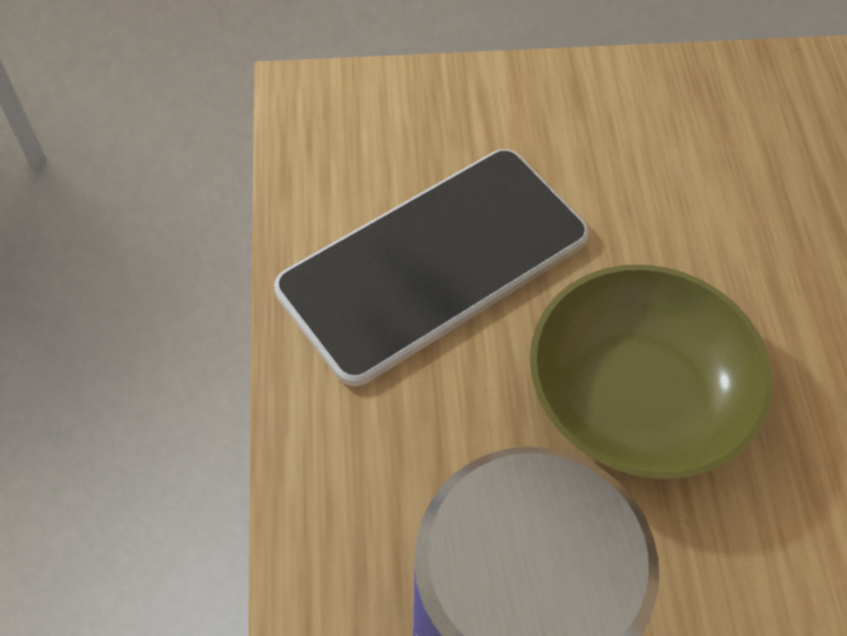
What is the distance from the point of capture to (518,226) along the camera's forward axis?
49.9cm

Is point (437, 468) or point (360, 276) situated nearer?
point (437, 468)

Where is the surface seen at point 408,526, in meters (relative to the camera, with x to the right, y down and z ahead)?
(-0.006, 0.086, 0.430)

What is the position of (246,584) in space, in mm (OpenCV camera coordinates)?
(-220, 330, 1293)

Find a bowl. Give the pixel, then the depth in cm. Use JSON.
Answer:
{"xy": [651, 371], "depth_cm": 46.4}

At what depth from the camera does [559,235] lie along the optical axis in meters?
0.497

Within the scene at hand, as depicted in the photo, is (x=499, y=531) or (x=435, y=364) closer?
(x=499, y=531)

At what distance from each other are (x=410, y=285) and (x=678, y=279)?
121 mm

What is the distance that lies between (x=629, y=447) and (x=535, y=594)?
0.495ft

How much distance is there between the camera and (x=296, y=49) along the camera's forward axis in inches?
69.28

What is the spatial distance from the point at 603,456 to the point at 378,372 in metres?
0.105

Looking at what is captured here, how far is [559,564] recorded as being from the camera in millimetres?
311

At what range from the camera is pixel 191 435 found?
4.576 ft

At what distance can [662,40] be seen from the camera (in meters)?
1.783

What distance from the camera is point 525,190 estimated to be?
0.510m

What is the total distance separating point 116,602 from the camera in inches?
50.37

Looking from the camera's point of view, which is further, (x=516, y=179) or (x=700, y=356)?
(x=516, y=179)

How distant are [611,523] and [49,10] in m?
1.745
